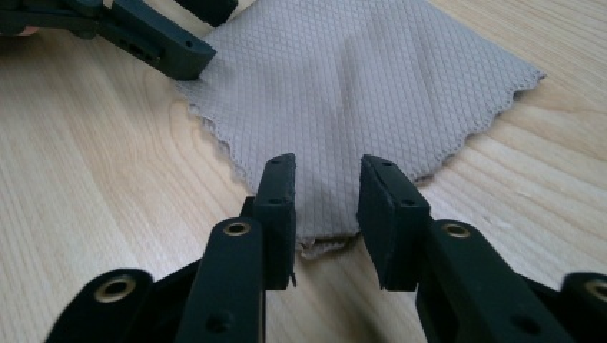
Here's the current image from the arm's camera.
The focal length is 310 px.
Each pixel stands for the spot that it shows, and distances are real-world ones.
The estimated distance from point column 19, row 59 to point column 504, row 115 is 9.9 inches.
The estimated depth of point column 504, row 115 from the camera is 5.1 inches.
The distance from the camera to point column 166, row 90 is 6.0 inches.
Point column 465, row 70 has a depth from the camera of 5.5 inches.
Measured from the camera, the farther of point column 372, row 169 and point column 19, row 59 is point column 19, row 59.
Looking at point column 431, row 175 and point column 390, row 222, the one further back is point column 431, row 175.
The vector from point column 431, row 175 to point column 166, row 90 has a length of 5.0 inches.
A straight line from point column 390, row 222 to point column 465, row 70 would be 4.1 inches long.
